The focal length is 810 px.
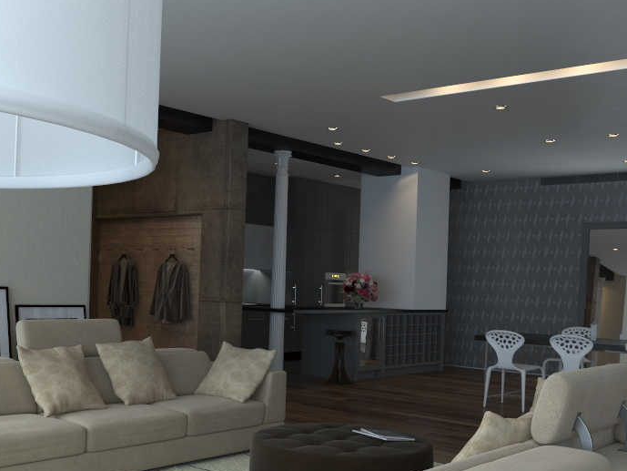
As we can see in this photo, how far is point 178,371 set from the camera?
19.4 ft

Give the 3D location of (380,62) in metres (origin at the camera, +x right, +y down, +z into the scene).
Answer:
(0.52, -1.35, 6.43)

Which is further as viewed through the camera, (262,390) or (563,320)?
(563,320)

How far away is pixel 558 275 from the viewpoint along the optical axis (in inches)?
483

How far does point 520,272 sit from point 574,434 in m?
9.83

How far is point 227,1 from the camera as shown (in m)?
5.12

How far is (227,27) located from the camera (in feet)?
18.5

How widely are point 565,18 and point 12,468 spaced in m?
4.32

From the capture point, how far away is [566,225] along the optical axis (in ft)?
40.2

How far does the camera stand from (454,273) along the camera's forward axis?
13319 millimetres

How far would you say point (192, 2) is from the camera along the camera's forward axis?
515 cm

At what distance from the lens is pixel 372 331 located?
1090 centimetres

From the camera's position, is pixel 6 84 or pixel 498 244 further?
pixel 498 244

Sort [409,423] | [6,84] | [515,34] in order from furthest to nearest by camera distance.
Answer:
1. [409,423]
2. [515,34]
3. [6,84]

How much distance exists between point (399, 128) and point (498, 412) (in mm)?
3217

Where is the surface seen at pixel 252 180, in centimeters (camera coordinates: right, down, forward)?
(-98, -87, 1295)

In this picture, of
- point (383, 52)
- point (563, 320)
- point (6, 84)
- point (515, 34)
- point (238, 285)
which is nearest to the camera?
point (6, 84)

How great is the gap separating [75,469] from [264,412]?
5.40ft

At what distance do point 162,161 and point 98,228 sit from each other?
1483 millimetres

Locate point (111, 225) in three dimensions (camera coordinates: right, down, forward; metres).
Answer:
(-2.55, -0.13, 10.08)

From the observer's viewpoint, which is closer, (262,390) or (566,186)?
(262,390)

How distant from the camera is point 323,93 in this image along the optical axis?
7.49m

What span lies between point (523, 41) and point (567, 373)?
345cm
